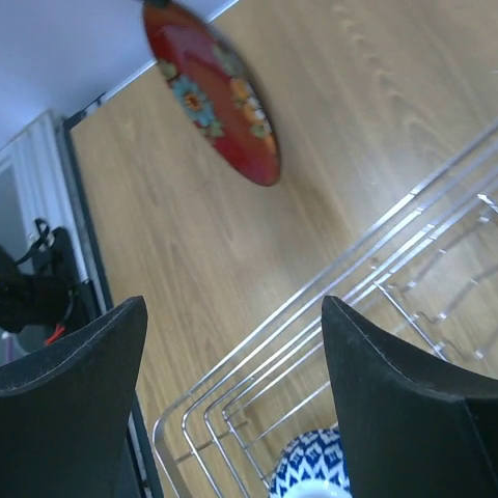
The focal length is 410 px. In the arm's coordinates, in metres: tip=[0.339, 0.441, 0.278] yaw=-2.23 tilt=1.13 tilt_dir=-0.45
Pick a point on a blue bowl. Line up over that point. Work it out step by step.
Blue bowl: pixel (310, 471)
Spot straight below the gripper: (353, 325)
Gap right in the picture ≈ -0.028 m
Gap up in the picture ≈ -0.111 m
Picture right, in the arm's axes = (cos(yaw), sin(yaw)) = (cos(-2.23), sin(-2.23)) = (-0.612, -0.790)
Picture up, in the arm's axes = (-sin(yaw), cos(yaw)) = (0.790, -0.612)
Move = gap right * picture right + gap up * picture up = -0.028 * (-0.612, -0.790) + (-0.111) * (0.790, -0.612) = (-0.071, 0.090) m
Goal = tip + move = (0.339, 0.441) + (-0.071, 0.090) = (0.268, 0.531) m
Length of the move = sqrt((-0.071)^2 + 0.090^2) = 0.115 m
Lined up before the move (within 0.02 m)? 0.115 >= 0.02, so no
